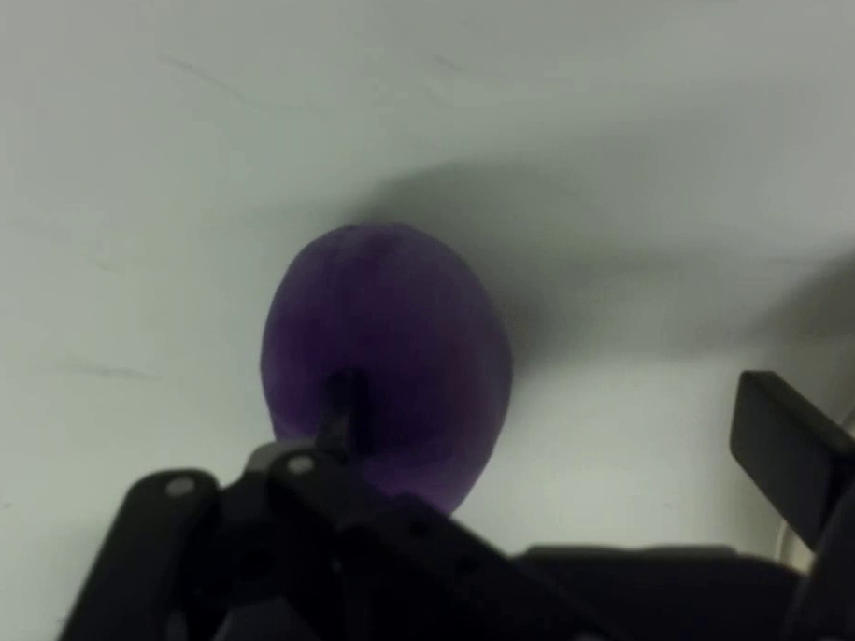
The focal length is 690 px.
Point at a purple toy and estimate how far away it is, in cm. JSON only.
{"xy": [382, 311], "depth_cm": 15.8}
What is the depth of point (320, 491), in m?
0.108
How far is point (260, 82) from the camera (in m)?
0.207
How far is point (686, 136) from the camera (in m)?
0.188
